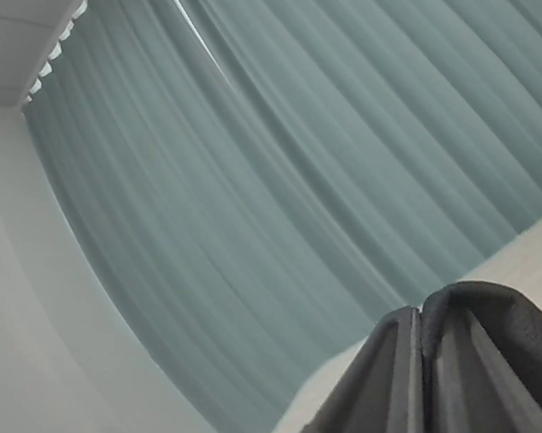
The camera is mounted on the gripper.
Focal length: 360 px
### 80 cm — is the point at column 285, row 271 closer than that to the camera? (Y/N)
N.

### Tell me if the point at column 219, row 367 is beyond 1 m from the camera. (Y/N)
Y.

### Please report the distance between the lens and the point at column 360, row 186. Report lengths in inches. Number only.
59

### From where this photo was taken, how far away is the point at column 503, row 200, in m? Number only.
1.22

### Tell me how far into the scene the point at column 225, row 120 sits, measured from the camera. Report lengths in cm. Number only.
176

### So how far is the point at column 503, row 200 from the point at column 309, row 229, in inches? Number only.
33

